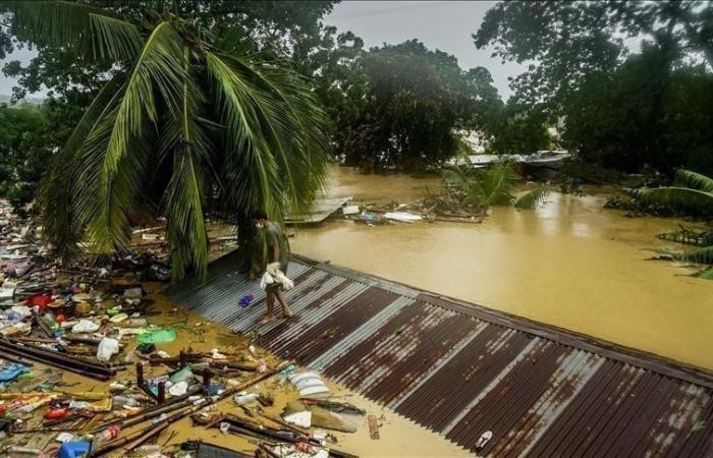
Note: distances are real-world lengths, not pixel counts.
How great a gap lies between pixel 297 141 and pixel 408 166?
1537 centimetres

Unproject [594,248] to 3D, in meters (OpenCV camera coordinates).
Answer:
(5.11, 0.43, 10.17)

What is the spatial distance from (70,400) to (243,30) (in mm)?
7761

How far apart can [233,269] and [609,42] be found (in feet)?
21.6

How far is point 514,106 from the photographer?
18.8 meters

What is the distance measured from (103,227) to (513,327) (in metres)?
4.81

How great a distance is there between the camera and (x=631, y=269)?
8.79 metres

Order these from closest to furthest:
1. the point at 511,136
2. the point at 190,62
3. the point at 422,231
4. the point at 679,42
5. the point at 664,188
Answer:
the point at 679,42
the point at 664,188
the point at 190,62
the point at 422,231
the point at 511,136

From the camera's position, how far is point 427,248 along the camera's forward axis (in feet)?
34.0

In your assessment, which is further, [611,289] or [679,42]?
[611,289]

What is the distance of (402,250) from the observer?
33.7 feet

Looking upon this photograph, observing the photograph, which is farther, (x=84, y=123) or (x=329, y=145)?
(x=329, y=145)

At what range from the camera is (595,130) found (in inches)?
728

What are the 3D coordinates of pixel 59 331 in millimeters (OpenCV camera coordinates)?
(-3887, 1340, 6203)

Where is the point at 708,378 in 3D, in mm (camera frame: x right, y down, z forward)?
(2983, 1265, 4016)

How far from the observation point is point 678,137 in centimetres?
1545

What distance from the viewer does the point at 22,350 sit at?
18.1 feet

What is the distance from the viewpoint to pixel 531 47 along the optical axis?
2.28 metres

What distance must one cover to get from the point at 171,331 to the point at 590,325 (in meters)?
5.71

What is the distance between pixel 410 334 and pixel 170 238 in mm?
3308

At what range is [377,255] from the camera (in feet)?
32.6

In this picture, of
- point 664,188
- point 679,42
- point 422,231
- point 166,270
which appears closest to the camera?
point 679,42

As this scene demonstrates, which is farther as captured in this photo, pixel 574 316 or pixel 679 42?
pixel 574 316
